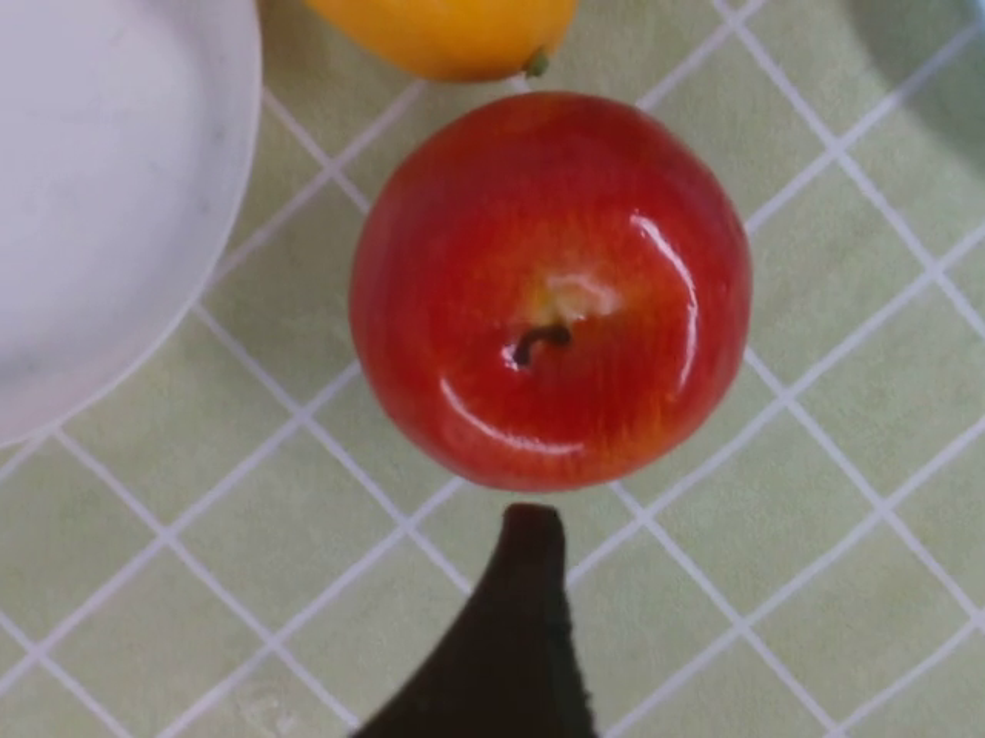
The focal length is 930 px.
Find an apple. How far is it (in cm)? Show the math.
Location: (551, 285)
Opposite edges: (408, 436), (692, 152)
Size in pixels = sqrt((692 - 408)^2 + (436 - 152)^2) = 402 px
Physical size ≈ 8.1 cm
Distance = focal length * physical size / size in pixels = 930 * 8.1 / 402 = 18.7 cm
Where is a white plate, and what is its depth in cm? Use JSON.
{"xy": [131, 96], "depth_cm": 22.9}
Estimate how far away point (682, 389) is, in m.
0.179
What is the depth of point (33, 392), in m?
0.236
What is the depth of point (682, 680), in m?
0.257
